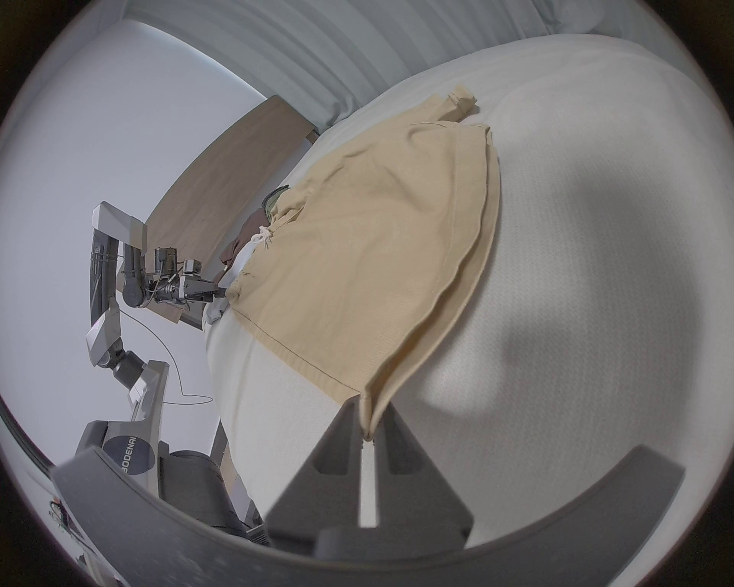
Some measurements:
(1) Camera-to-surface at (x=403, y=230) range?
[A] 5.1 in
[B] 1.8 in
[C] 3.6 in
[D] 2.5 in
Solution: [A] 5.1 in
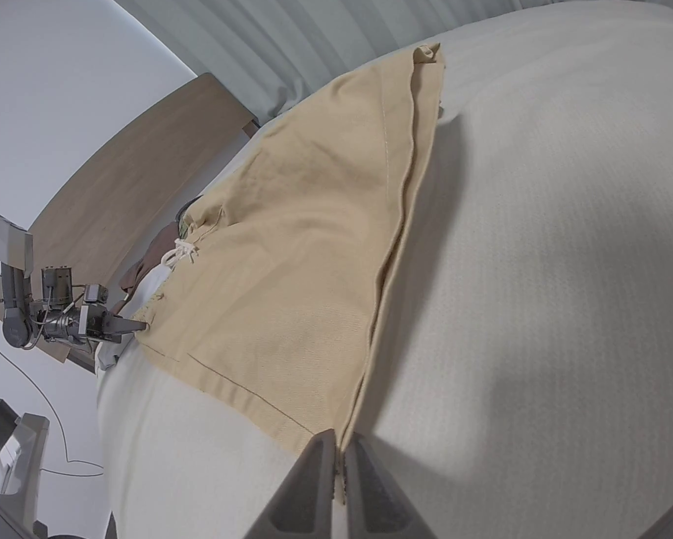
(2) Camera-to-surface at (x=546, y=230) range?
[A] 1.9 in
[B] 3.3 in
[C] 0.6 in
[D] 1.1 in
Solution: [B] 3.3 in
